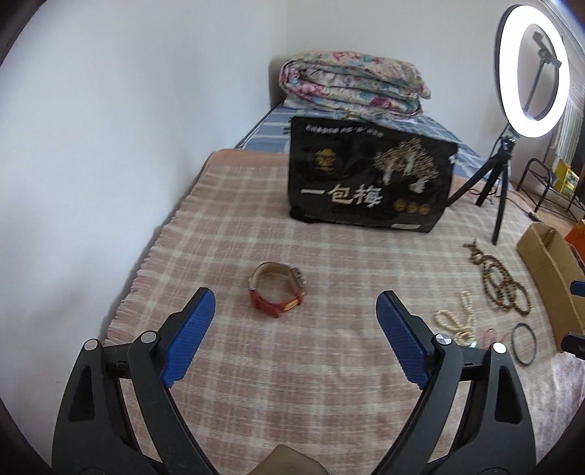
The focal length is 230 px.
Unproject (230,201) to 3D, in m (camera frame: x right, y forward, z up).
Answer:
(-0.104, 0.360, 0.048)

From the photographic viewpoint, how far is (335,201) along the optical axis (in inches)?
11.89

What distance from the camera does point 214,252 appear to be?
276 millimetres

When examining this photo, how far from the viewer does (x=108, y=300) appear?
19.8 centimetres

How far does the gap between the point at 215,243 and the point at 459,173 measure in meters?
0.69

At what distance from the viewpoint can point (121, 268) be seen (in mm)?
228

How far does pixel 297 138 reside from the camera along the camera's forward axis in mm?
263

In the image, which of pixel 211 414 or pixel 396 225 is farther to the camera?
pixel 396 225

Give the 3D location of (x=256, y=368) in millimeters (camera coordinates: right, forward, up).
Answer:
(-33, 174, -124)

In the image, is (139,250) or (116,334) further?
(139,250)

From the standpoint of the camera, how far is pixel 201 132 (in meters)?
0.40

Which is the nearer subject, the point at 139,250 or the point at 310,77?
the point at 139,250

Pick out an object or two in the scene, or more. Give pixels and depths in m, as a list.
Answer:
- red-strapped watch [277, 289]: 0.239 m

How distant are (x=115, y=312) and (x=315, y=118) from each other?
0.35 m

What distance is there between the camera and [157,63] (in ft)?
0.70

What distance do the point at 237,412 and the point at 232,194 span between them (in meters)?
0.32

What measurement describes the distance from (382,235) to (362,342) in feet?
0.54

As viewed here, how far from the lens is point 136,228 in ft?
0.84
